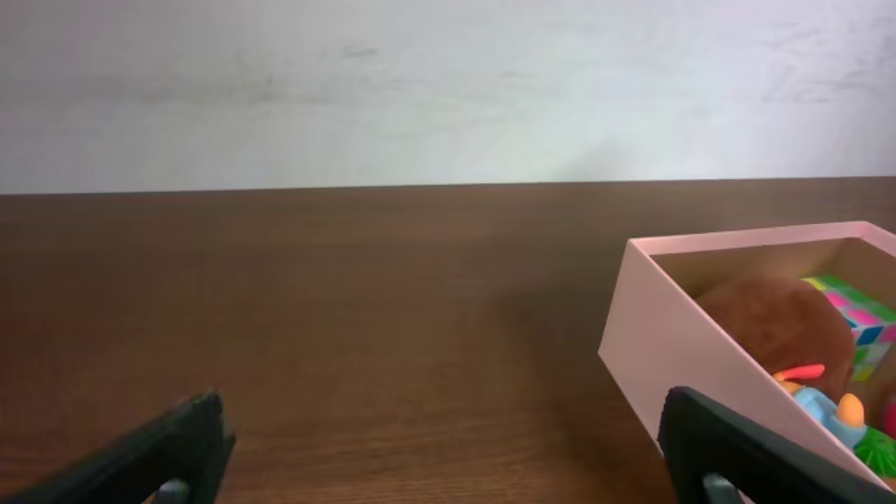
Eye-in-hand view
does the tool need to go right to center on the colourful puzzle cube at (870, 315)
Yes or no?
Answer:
Yes.
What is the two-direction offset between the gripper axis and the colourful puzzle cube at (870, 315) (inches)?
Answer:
To line the gripper up with the colourful puzzle cube at (870, 315) in its own frame, it should move 11.1 in right and 3.9 in down.
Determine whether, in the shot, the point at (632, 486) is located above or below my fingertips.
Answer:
The point at (632, 486) appears below the fingertips in the shot.
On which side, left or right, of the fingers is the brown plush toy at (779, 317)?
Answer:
Relative to the end effector, the brown plush toy at (779, 317) falls on the right.
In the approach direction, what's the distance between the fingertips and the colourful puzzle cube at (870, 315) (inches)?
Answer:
Moving straight along its axis, the tool tip reaches the level of the colourful puzzle cube at (870, 315) after 7.2 in.
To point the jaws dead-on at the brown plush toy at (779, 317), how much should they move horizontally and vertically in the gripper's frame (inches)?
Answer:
To center the brown plush toy at (779, 317) on the tool axis, the gripper moves 8.1 in right and 3.4 in down.
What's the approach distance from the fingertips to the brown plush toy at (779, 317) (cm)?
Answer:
The approach depth from the fingertips to the brown plush toy at (779, 317) is about 16.3 cm.
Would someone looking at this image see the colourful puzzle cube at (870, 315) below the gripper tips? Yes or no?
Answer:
No.
